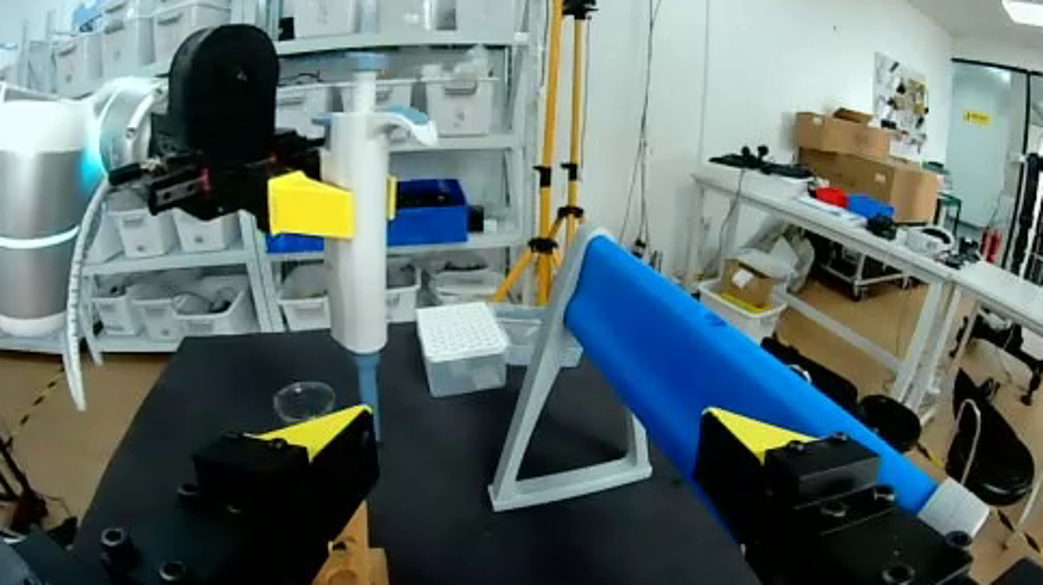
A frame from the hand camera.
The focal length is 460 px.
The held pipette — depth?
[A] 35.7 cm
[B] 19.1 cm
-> B
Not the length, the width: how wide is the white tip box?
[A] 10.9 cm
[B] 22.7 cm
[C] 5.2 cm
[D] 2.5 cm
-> A
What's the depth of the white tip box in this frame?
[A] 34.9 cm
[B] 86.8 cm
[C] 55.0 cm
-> C
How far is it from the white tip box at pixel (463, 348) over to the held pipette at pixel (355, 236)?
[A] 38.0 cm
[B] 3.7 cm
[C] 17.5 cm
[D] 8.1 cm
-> A
